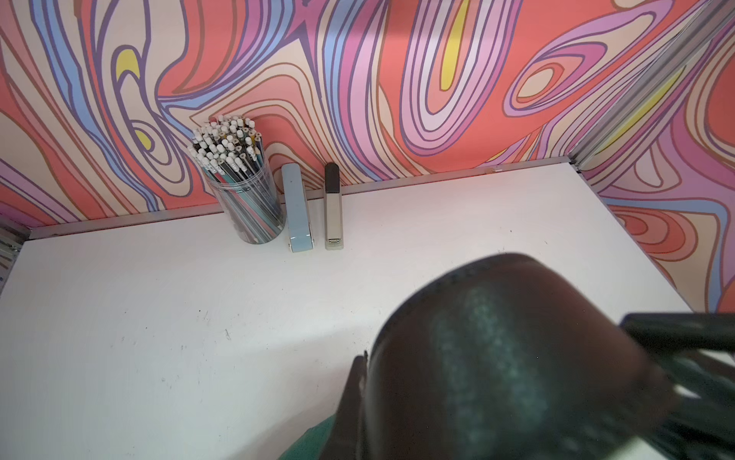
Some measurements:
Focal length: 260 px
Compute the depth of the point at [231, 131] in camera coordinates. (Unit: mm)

321 mm

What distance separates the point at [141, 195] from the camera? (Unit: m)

0.444 m

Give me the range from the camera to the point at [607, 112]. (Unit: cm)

59.4 cm

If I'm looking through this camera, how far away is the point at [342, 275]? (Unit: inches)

17.4 in

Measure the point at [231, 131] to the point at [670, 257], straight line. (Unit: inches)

33.9 in

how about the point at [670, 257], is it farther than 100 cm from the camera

no

